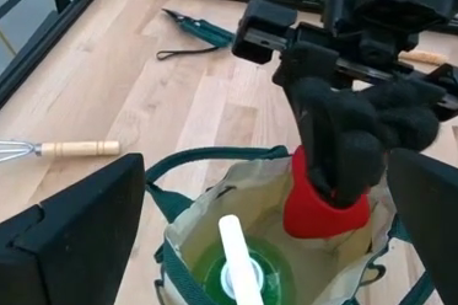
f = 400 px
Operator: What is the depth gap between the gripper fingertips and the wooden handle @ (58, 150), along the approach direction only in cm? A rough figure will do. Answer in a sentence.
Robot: The forward offset of the wooden handle @ (58, 150) from the gripper's fingertips along the approach axis is 33 centimetres.
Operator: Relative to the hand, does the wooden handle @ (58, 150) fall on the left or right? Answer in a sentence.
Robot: To center on the wooden handle @ (58, 150), the arm must translate left.
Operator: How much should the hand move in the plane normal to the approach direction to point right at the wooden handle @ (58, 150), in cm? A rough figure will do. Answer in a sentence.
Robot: To line the gripper up with the wooden handle @ (58, 150) in its own frame, it should move 22 centimetres to the left and 17 centimetres down.
